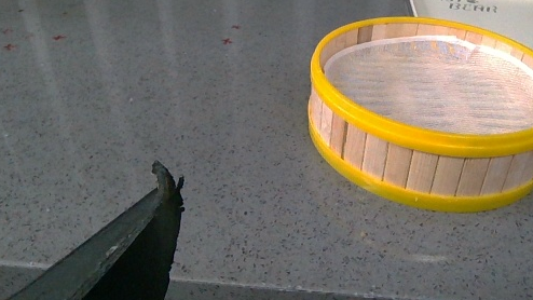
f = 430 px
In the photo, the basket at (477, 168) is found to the right of the gripper.
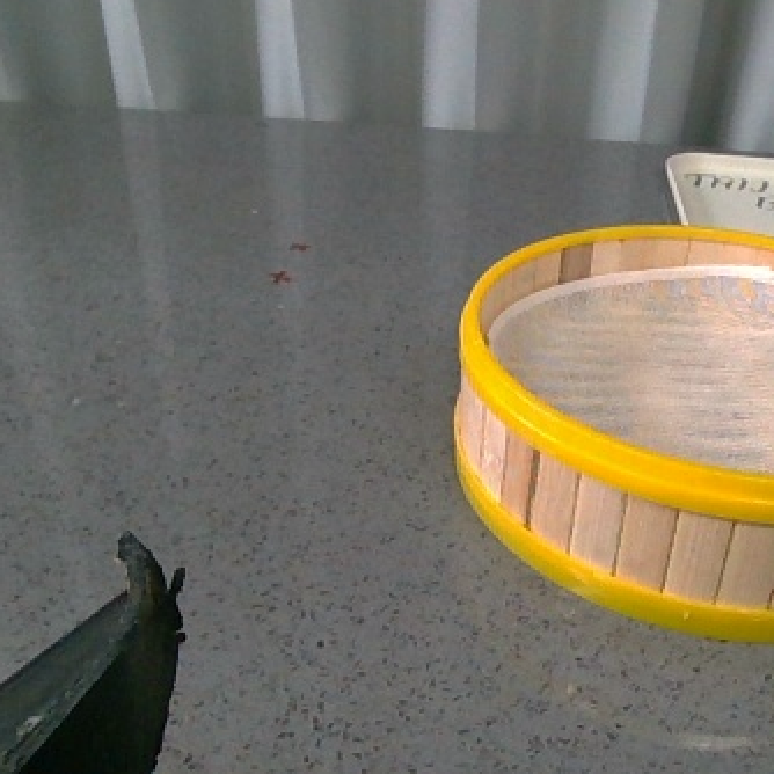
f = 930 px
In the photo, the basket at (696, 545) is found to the right of the gripper.
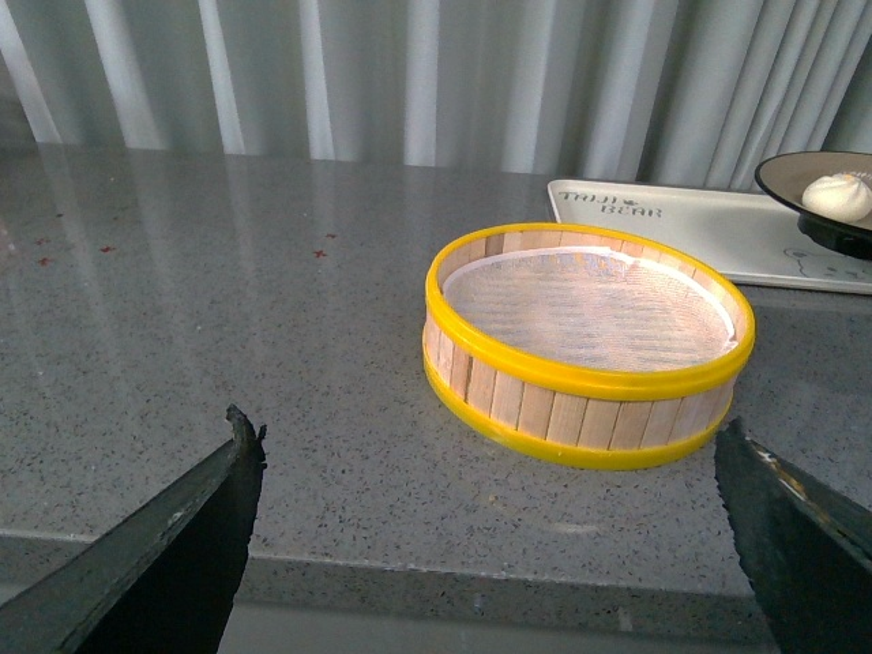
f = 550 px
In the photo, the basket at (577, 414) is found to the right of the gripper.
